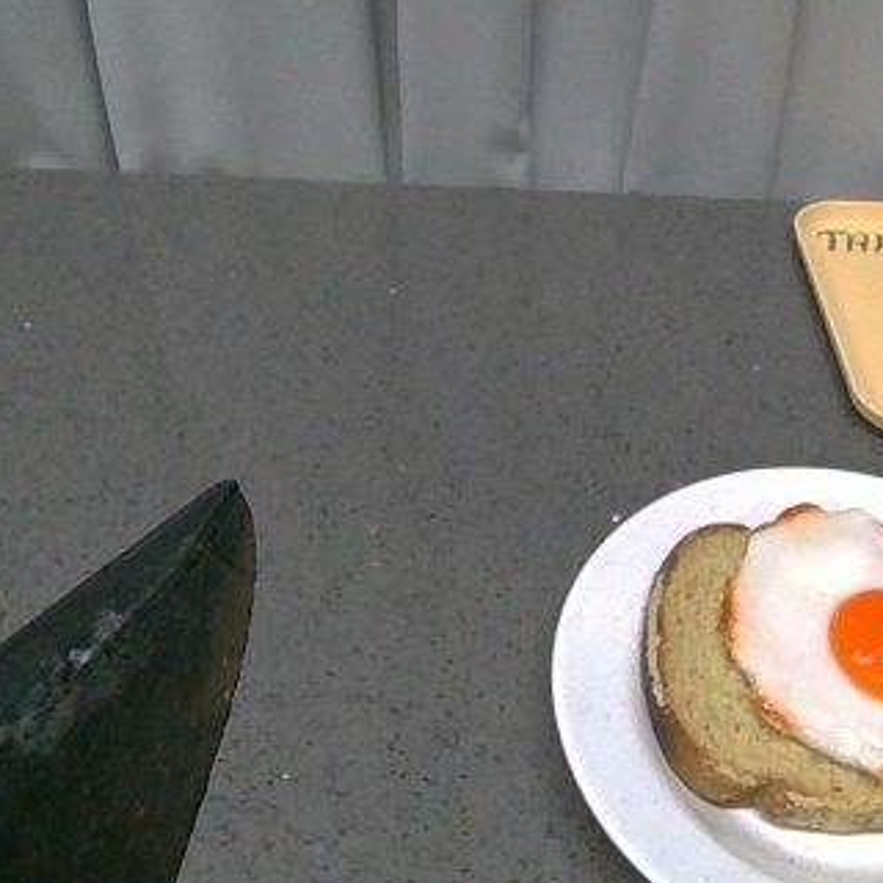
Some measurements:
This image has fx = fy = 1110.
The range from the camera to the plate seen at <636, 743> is 35.5 cm.
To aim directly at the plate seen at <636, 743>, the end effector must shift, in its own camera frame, down.
